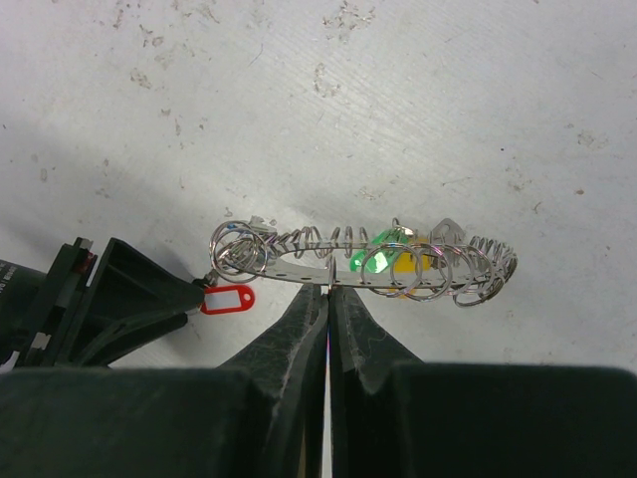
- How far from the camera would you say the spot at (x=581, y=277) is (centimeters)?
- 29.2 cm from the camera.
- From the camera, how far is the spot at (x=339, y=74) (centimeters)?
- About 31.5 cm.
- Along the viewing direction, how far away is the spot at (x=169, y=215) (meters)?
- Looks like 0.358 m.
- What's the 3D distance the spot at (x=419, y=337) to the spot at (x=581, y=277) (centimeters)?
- Straight line: 12.1 cm.
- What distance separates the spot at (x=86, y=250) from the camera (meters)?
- Around 0.285 m.
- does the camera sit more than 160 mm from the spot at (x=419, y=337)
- Yep
